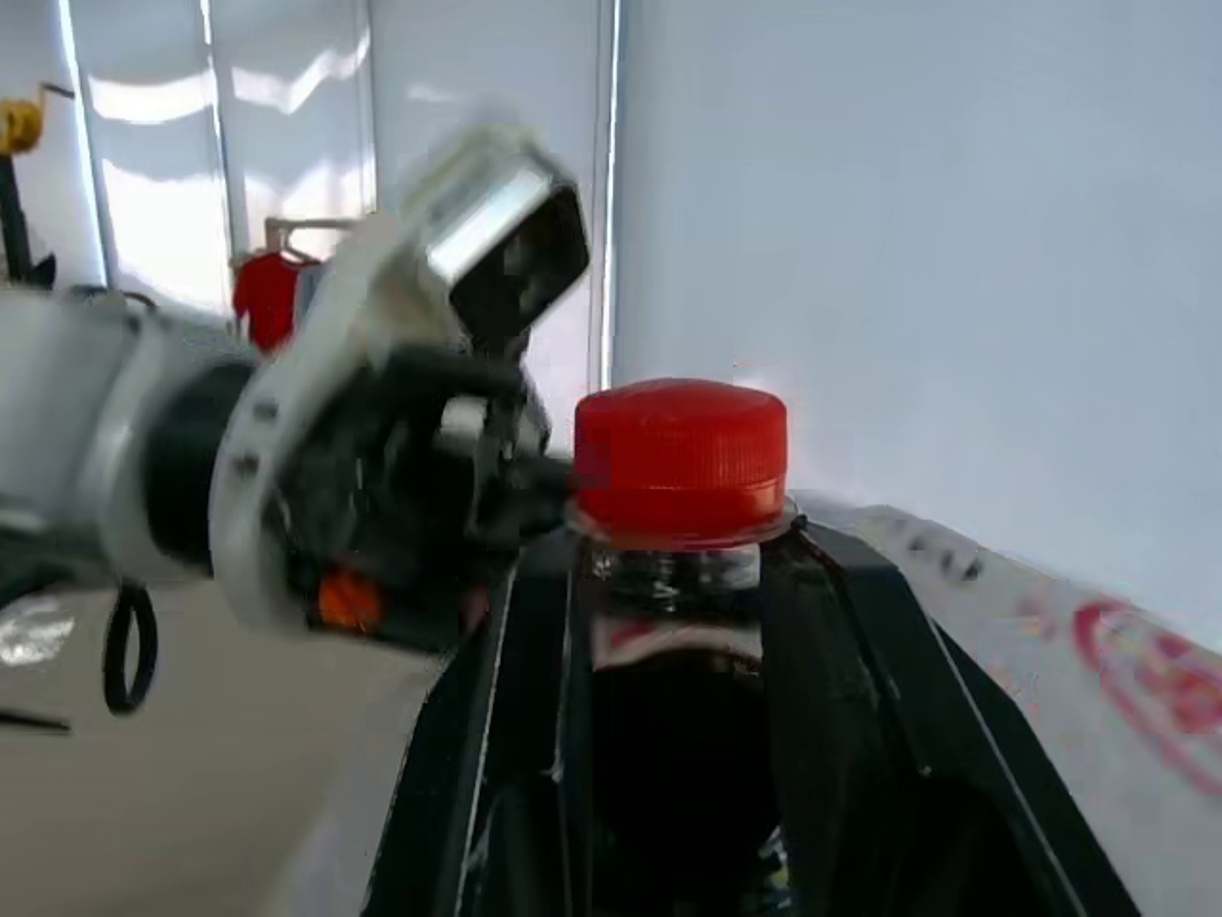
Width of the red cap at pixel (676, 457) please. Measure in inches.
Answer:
The physical width of the red cap at pixel (676, 457) comes out to 1.0 inches.
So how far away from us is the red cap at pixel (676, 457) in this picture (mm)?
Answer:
The distance between the lens and the red cap at pixel (676, 457) is 82 millimetres.
